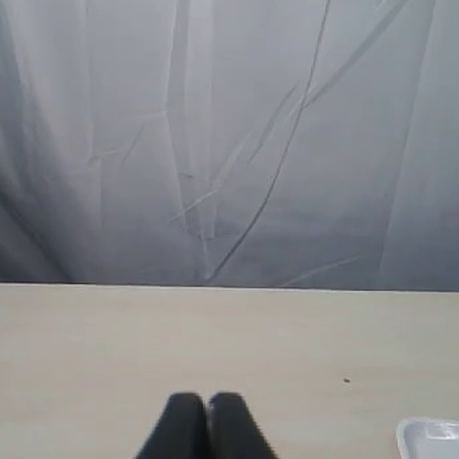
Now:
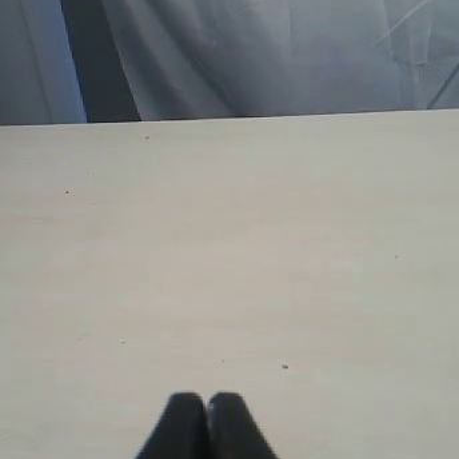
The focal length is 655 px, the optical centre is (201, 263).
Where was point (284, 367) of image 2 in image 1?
out of view
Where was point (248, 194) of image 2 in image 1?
[59, 369]
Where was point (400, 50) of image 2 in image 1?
[192, 226]
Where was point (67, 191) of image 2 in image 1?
out of view
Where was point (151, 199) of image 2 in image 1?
out of view
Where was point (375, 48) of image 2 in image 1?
[172, 223]
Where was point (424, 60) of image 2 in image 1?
[212, 236]
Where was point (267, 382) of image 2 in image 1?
out of view
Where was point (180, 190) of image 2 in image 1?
out of view
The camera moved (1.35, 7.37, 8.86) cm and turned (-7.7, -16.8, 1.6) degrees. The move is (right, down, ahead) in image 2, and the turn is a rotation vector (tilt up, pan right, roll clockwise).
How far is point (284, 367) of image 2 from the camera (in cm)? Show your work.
In image 1: out of view, so can't triangulate
Depth: about 37.3 cm
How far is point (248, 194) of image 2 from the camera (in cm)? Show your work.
In image 1: (59, 369)
Lens distortion: small
Without the rotation = (59, 369) rotated by (7.7, 16.8, -1.6) degrees = (256, 279)
Shift in y = 279 - 194 = 85 px
Pixels from centre = 279 - 263 = 16 px
Depth = (focal length * move down - pixels from centre * move ahead) / shift = (655 * 7.37 - 16 * 8.86) / 85 = (4827.35 - 141.76) / 85 = 4685.59 / 85 = 55.1 cm
